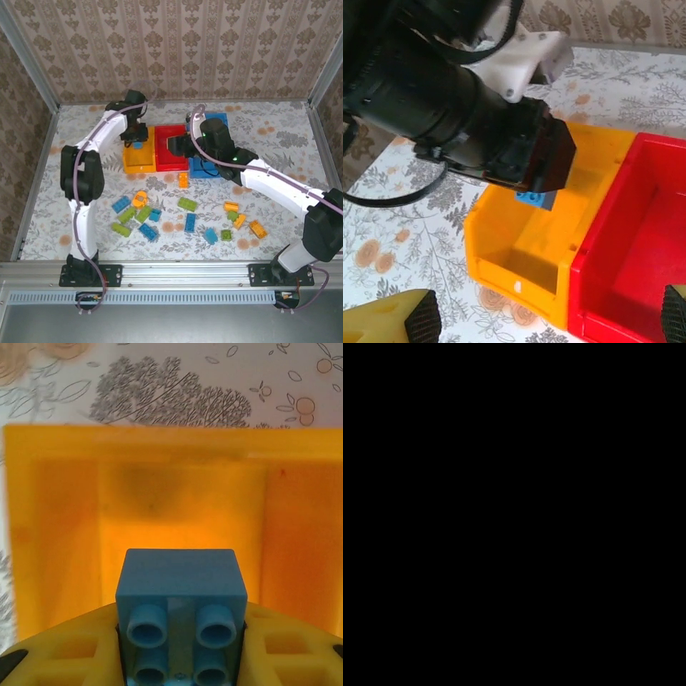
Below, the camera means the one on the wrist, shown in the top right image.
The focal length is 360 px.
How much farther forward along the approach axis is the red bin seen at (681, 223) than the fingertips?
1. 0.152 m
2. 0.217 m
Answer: 2.
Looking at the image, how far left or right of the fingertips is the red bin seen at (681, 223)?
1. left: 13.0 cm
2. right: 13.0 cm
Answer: 2.
